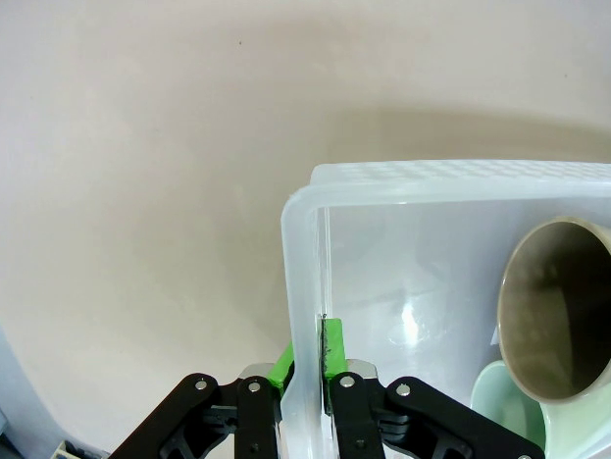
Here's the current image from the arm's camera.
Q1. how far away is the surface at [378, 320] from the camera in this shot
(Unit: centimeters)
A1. 20.3 cm

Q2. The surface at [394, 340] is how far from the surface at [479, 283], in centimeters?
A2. 6.2 cm

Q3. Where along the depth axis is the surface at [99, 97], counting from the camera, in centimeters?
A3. 18.6 cm

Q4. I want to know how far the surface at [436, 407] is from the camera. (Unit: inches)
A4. 3.4 in

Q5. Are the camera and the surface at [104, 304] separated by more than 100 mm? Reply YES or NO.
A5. YES

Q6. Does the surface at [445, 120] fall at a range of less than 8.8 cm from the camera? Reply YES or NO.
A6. NO

